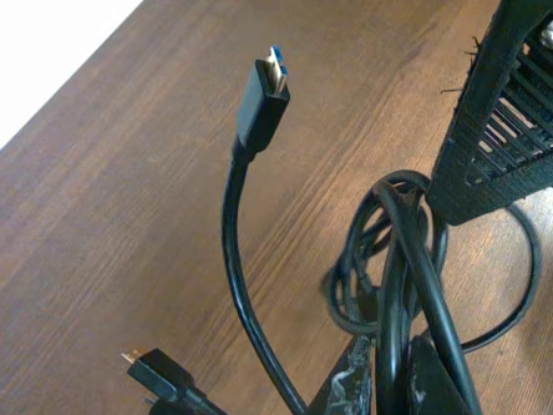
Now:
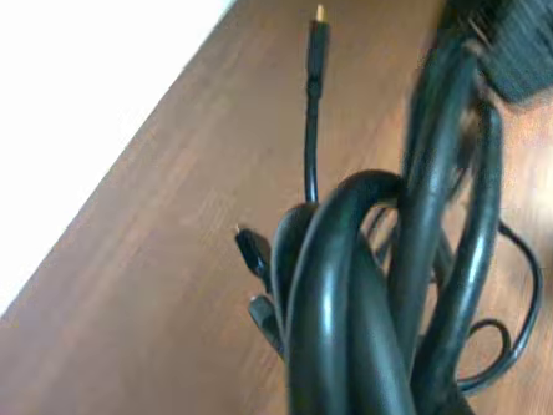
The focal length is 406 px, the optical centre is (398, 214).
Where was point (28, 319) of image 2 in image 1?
out of view
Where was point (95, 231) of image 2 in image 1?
[42, 152]
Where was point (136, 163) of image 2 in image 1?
[99, 80]
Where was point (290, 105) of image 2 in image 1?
[289, 42]
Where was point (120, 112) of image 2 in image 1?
[84, 15]
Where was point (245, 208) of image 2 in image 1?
[223, 154]
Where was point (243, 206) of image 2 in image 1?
[220, 151]
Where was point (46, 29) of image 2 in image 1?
out of view
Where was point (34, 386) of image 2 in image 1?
out of view
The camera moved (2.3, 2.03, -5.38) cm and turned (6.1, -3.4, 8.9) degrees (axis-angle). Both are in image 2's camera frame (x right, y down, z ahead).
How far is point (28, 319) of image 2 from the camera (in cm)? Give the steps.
In image 1: out of view, so can't triangulate
Depth by eye ~ 53.8 cm
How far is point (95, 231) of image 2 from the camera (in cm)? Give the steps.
In image 1: (42, 152)
Lens distortion: small
Corrected for the turn = (42, 152) rotated by (-6.1, 3.4, -8.9) degrees = (82, 248)
Parallax in y = 248 - 231 = 17 px
Pixels from centre = 248 - 214 = 34 px
Depth = (focal length * move down - pixels from centre * move ahead) / parallax = (406 * 2.03 - 34 * (-5.38)) / 17 = (824.18 - (-182.92)) / 17 = 1007.1 / 17 = 59.2 cm
